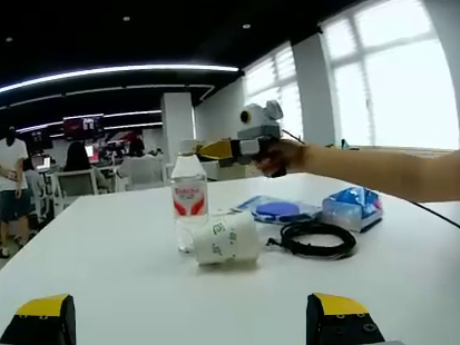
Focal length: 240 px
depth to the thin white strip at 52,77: 12ft.
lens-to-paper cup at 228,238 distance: 1ft.
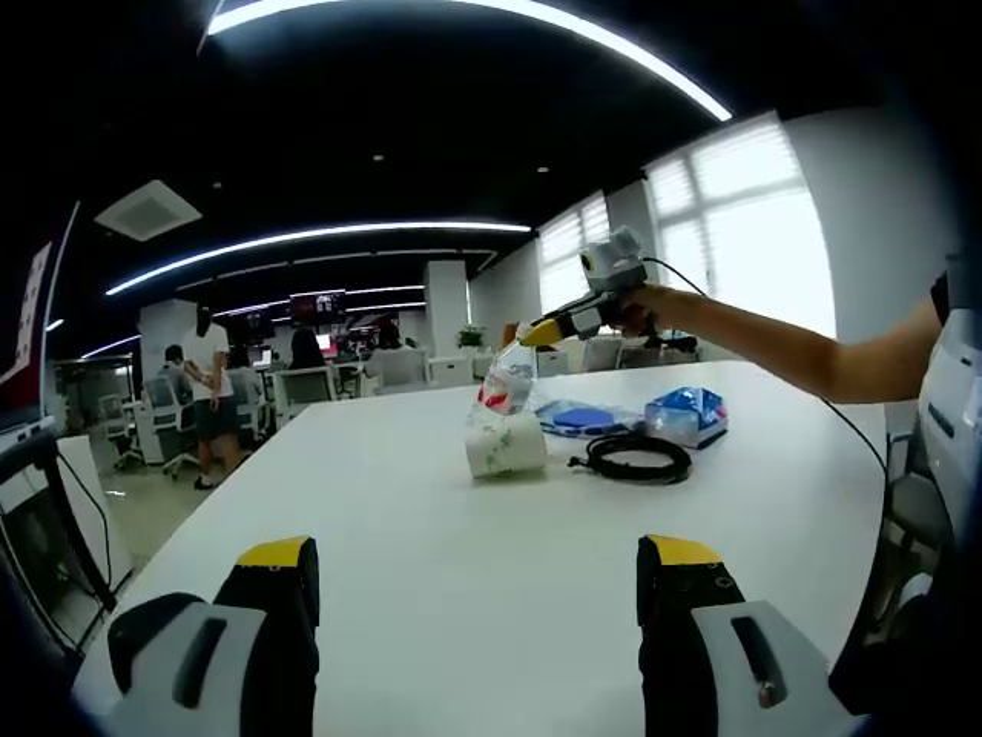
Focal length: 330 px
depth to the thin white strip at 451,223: 15ft.
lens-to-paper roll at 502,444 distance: 1ft.
